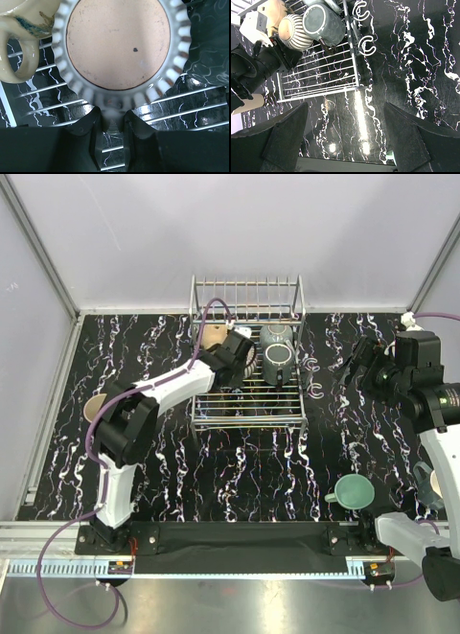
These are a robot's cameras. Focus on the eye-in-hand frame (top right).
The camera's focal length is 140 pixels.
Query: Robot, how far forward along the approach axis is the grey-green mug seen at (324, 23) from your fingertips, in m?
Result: 0.247 m in the pointing direction.
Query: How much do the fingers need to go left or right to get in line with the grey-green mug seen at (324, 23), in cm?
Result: My estimate is 5.1 cm left.
